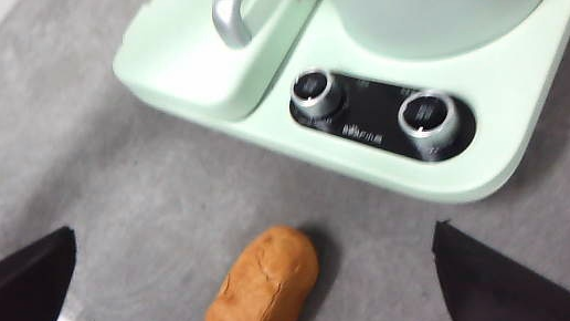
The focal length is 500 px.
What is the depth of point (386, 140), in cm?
32.8
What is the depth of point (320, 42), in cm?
39.9
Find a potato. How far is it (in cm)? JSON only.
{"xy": [253, 311], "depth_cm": 32.5}
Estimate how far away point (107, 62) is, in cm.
63.0
